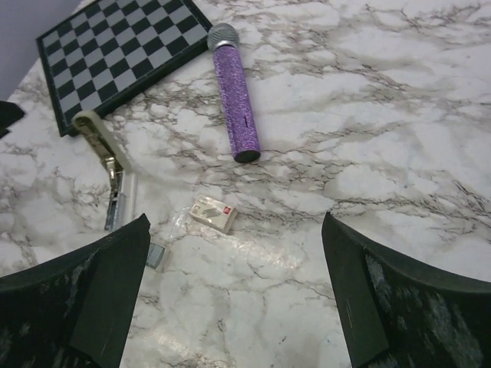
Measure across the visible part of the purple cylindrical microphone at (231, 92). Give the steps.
Actual span ≈ 3.8 cm
Edge pixels: (220, 95), (247, 90)
Span in the image = sqrt((247 - 220)^2 + (95 - 90)^2) = 27 px
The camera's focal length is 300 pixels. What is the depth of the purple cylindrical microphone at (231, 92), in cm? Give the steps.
Depth = focal length * actual span / span in the image = 300 * 3.8 / 27 = 42.2 cm
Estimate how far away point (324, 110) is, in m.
0.406
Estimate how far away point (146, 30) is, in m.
0.551
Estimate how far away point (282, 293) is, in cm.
32.9
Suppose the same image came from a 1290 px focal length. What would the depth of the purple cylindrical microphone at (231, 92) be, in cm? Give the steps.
Depth = focal length * actual span / span in the image = 1290 * 3.8 / 27 = 181.6 cm
